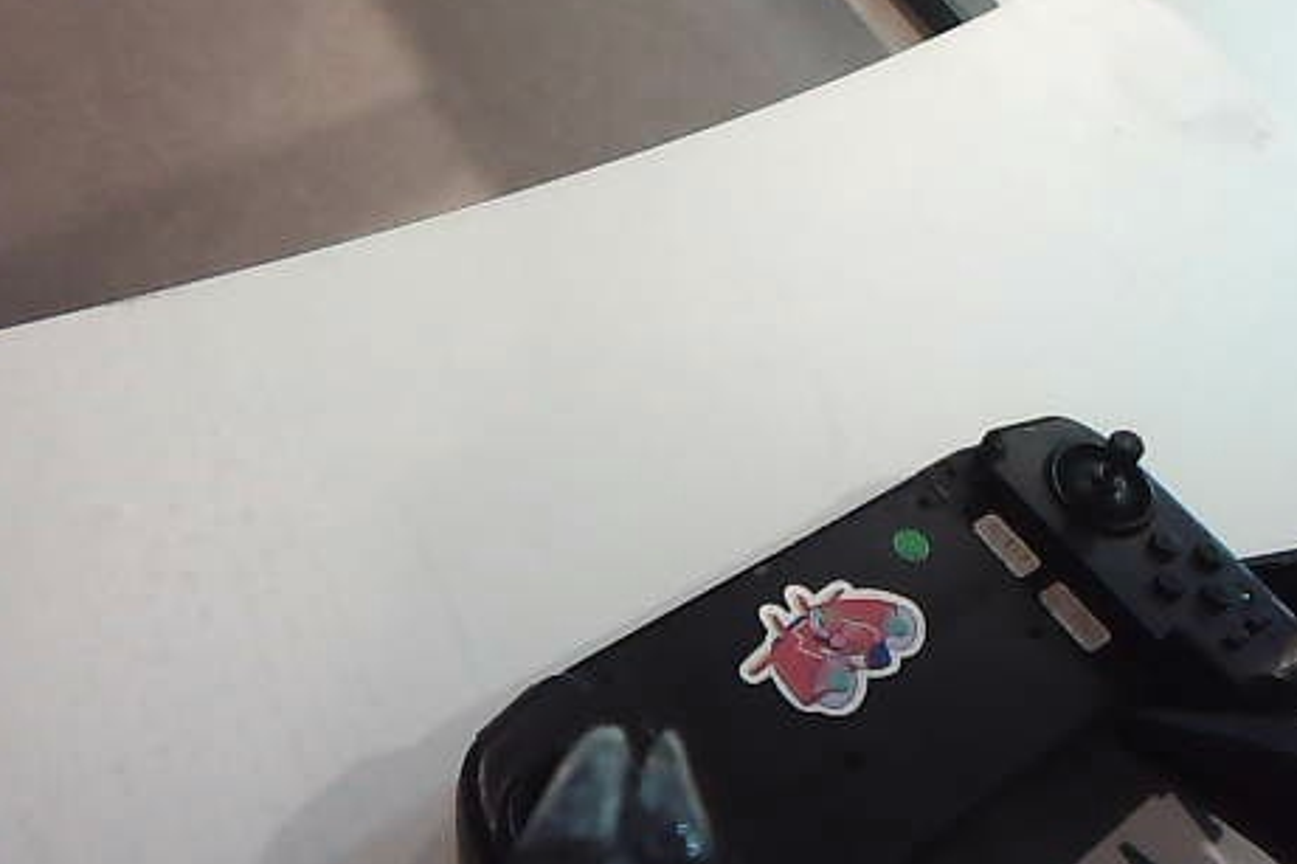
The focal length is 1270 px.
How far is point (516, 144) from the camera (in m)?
1.356
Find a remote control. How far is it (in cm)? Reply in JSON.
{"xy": [890, 699], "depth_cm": 31.2}
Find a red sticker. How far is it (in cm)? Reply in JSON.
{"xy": [839, 637], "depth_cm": 32.0}
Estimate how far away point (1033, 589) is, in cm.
34.5
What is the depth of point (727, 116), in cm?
149.8
